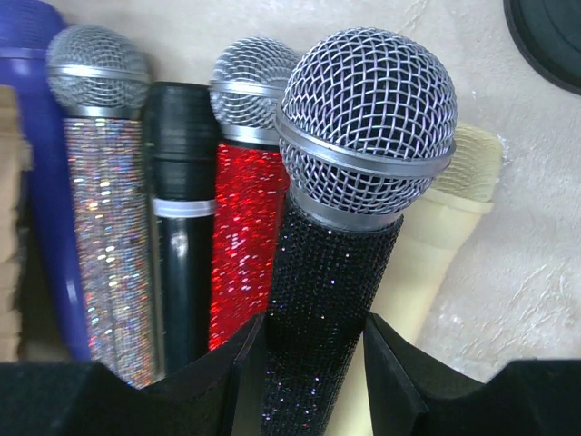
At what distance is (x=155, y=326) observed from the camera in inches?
10.16

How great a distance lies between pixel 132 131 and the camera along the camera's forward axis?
0.745 ft

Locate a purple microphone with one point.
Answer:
(36, 143)

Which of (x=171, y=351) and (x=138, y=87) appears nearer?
(x=138, y=87)

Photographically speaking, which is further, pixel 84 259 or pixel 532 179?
pixel 84 259

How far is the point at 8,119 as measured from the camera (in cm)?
18.4

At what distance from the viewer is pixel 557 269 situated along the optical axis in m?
0.197

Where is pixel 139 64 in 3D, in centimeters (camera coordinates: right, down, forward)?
(-8.3, -8.5, 22.4)

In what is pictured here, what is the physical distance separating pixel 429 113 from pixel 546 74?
134mm

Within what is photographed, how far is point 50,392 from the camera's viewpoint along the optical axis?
3.4 centimetres

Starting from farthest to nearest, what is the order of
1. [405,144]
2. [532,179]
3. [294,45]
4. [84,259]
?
[84,259], [294,45], [532,179], [405,144]

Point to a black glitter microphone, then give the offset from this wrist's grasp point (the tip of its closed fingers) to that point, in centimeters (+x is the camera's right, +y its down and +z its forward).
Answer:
(330, 272), offset (0.2, -2.2, -3.1)

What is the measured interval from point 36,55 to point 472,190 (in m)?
0.242

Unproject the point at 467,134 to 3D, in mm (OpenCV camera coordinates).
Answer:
(76, -35, 163)

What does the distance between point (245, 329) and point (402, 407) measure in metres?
0.058

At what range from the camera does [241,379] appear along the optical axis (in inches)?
3.29

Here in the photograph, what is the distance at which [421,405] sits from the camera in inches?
2.34

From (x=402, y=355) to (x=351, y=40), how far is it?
7.7 cm

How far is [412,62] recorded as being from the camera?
9.3 centimetres
